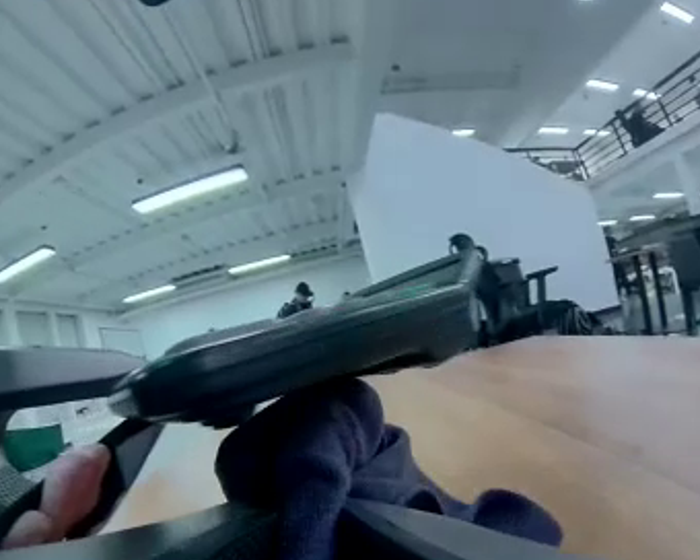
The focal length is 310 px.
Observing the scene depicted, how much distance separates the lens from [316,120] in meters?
2.877

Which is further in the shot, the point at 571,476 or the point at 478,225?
the point at 478,225

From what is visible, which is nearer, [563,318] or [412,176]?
[563,318]

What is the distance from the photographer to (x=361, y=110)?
254.1 centimetres

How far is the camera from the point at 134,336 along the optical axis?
13.495 ft

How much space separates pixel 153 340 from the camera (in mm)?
4698

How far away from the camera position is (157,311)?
4834 mm

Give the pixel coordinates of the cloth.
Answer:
(301, 509)

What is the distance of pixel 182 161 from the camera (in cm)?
278.6

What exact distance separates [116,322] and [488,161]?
654.4cm

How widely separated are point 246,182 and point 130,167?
4.293ft

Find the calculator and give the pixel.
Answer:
[316,346]

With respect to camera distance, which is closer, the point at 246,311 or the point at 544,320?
the point at 544,320

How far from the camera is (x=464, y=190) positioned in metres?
3.919

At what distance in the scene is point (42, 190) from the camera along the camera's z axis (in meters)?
2.170

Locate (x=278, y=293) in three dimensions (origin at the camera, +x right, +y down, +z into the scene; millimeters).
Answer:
(-1196, 207, 5177)

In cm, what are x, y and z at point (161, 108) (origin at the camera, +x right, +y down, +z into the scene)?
(-128.0, -128.6, 191.9)

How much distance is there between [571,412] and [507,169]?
470.1 cm

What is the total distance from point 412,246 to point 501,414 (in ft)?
10.727
